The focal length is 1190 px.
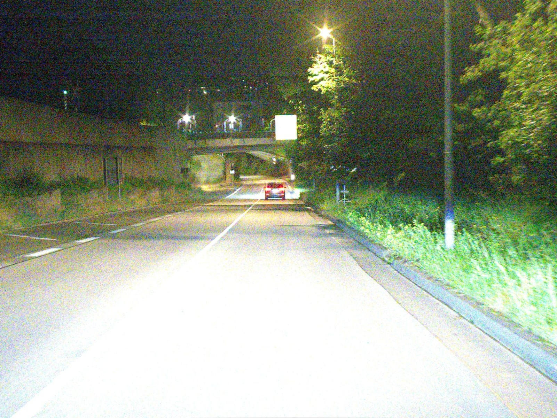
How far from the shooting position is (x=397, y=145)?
142 feet

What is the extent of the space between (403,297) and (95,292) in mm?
4283

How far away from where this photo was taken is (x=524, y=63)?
18.3 m

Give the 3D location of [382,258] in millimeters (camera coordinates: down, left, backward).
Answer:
(1006, -2106, -24281)

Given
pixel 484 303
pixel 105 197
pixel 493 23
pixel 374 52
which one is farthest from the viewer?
pixel 105 197

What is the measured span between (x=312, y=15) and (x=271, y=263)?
4655cm

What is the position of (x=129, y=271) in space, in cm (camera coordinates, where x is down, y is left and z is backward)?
(106, 253, -2027)

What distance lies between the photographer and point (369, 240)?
30.5 m

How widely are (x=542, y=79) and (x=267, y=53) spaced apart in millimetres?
49913

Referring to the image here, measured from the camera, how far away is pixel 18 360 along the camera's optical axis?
10.3 meters

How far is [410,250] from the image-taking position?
21.4m

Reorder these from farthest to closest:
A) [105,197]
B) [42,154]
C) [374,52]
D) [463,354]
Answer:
1. [105,197]
2. [42,154]
3. [374,52]
4. [463,354]

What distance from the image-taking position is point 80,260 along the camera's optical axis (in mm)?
23323

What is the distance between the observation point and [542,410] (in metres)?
8.09

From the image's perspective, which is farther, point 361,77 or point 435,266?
point 361,77

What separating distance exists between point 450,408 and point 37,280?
36.9 feet

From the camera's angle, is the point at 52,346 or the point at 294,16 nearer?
the point at 52,346

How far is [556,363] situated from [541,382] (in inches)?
11.5

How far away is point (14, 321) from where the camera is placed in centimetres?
1327

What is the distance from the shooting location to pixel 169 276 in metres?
19.5

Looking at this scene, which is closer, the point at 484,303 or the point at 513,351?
the point at 513,351

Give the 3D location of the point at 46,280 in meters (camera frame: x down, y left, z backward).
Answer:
(1.09, 3.58, -18.41)

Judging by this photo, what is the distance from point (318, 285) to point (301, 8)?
4901cm
